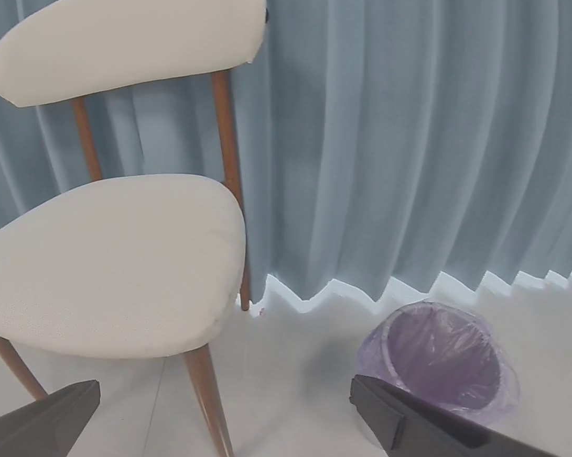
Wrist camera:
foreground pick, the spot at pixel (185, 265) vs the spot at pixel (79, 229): The spot at pixel (185, 265).
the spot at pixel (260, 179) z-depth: 0.577m.
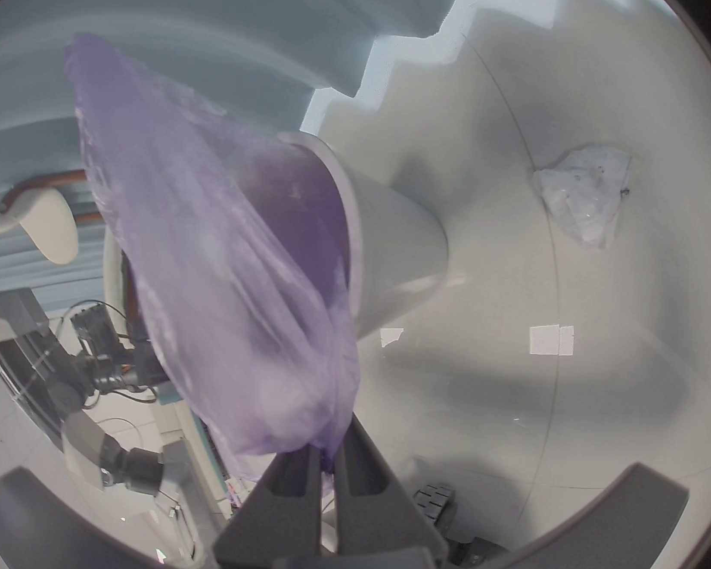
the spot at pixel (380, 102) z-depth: 0.348m.
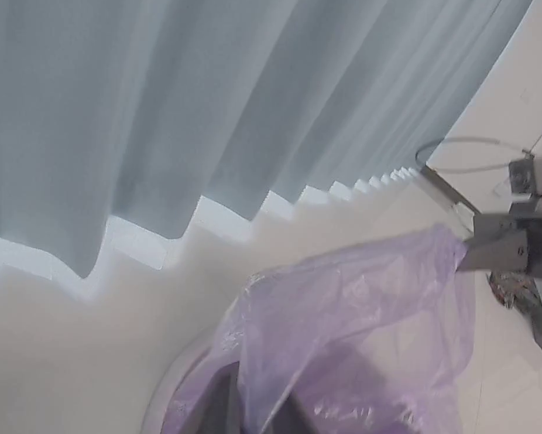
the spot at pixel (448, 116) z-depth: 1.619m.
